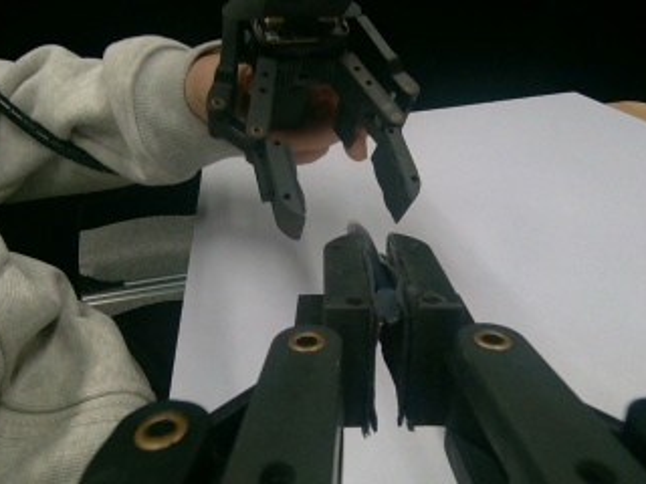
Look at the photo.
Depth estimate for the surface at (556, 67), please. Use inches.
approximately 41.9 inches
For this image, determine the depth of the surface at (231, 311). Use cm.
approximately 27.1 centimetres
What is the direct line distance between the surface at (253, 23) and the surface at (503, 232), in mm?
approximately 222 millimetres
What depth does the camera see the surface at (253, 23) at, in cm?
approximately 21.5 centimetres
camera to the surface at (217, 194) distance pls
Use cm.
approximately 40.3 centimetres
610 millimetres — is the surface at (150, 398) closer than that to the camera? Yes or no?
yes
